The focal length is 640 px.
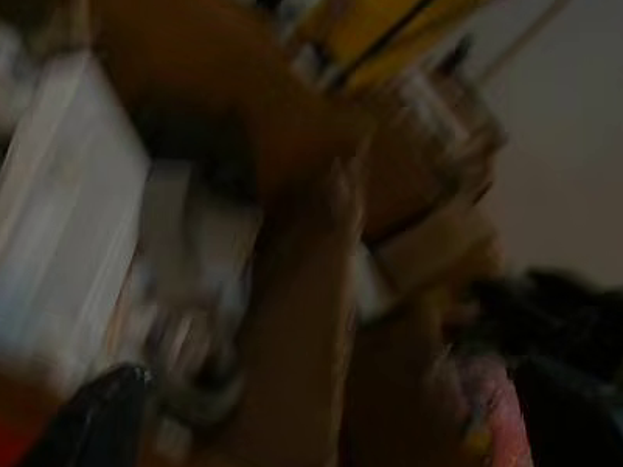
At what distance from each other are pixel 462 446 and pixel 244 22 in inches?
24.68

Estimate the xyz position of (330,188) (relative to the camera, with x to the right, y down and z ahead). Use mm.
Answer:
(13, -31, 453)

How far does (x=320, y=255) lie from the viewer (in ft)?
1.360

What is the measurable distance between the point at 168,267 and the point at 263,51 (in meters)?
0.166

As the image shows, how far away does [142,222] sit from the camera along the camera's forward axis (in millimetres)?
372

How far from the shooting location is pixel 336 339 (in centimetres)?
34.7

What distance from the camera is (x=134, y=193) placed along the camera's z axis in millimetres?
368

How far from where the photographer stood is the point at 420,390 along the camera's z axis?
84.5 centimetres

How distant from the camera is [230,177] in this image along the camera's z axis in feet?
1.424

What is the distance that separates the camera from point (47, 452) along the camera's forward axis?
0.074 meters

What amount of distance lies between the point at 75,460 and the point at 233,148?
1.252 feet

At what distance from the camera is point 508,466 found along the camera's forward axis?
2.704ft

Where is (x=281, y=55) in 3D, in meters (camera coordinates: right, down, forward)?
(-0.020, -0.121, 0.440)

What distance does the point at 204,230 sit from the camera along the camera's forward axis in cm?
41.3

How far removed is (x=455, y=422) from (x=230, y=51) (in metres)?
0.594

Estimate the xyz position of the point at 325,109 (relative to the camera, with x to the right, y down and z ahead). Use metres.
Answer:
(0.009, -0.088, 0.460)
